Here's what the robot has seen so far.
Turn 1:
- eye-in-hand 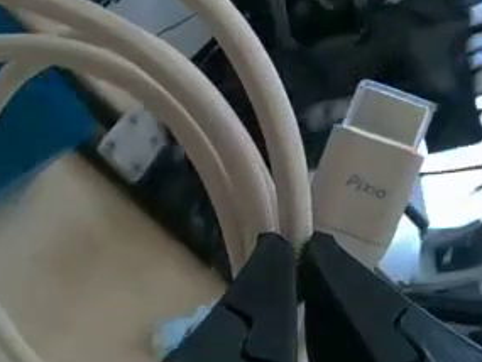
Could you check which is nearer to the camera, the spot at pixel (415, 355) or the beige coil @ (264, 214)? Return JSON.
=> {"answer": "spot at pixel (415, 355)"}
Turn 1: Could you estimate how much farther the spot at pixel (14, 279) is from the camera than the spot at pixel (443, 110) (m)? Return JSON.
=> {"answer_m": 0.136}
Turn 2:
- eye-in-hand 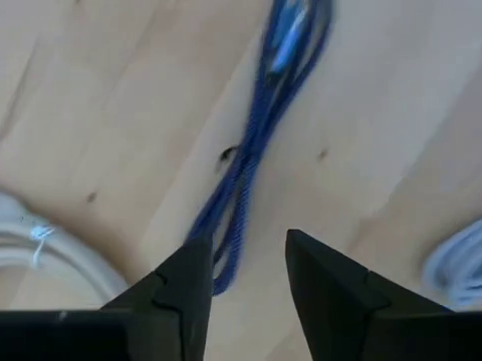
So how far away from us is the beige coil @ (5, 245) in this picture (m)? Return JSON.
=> {"answer_m": 0.153}
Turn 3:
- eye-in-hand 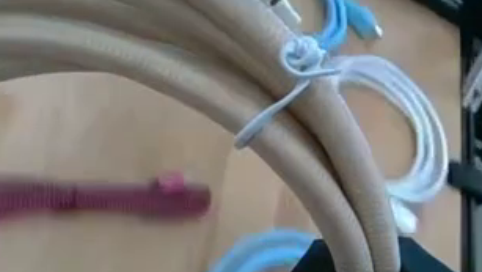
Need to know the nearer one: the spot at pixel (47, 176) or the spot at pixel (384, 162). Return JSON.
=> {"answer": "spot at pixel (47, 176)"}
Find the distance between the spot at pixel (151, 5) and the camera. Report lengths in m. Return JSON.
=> {"answer_m": 0.082}
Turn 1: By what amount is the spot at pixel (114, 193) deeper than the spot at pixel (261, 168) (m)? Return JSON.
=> {"answer_m": 0.414}
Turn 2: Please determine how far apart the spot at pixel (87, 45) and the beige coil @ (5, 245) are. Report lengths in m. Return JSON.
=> {"answer_m": 0.108}
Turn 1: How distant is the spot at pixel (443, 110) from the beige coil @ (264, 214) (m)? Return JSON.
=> {"answer_m": 0.185}
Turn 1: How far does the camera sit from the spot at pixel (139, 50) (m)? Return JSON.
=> {"answer_m": 0.113}
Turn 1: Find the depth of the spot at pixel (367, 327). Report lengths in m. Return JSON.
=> {"answer_m": 0.069}
